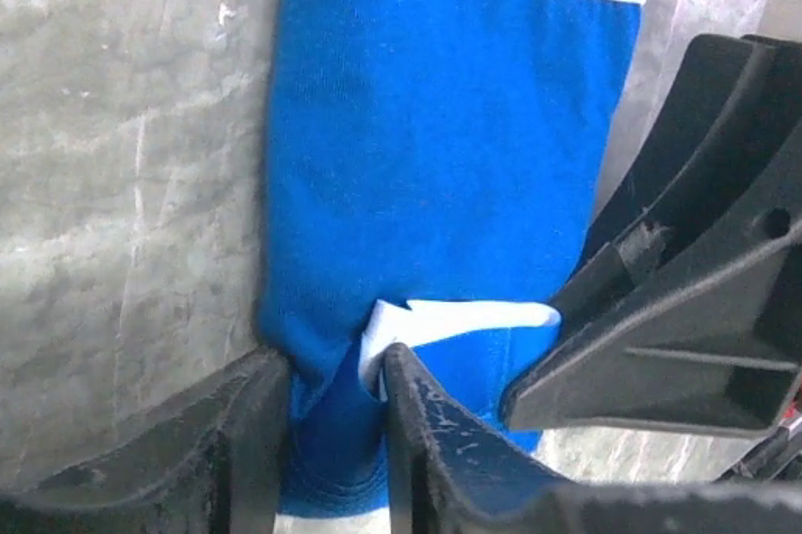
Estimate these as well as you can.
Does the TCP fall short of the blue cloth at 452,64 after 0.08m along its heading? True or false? false
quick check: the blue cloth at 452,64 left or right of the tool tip right
